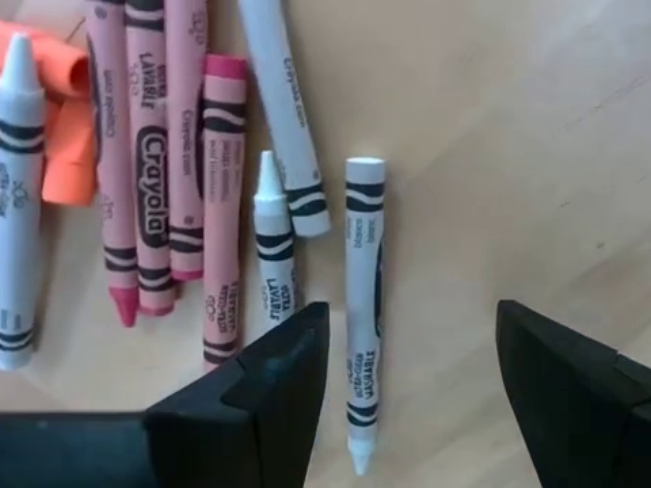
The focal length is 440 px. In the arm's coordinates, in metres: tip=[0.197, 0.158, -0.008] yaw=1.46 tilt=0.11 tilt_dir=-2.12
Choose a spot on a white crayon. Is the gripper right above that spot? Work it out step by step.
White crayon: at (366, 311)
Where the gripper would land: (416, 313)
Error right in the picture ≈ -0.012 m
Error up in the picture ≈ 0.004 m
Picture right, in the arm's axes = (cos(yaw), sin(yaw)) = (cos(1.46), sin(1.46)) = (0.111, 0.994)
Picture up, in the arm's axes = (-sin(yaw), cos(yaw)) = (-0.994, 0.111)
Move = error right · picture right + error up · picture up = -0.012 · (0.111, 0.994) + 0.004 · (-0.994, 0.111) = (-0.005, -0.011) m
Target = tip + move = (0.197, 0.158) + (-0.005, -0.011) = (0.192, 0.147) m
Length of the move = √((-0.005)² + (-0.011)²) = 0.012 m
Lined up (within 0.02 m)? 0.012 < 0.02, so yes
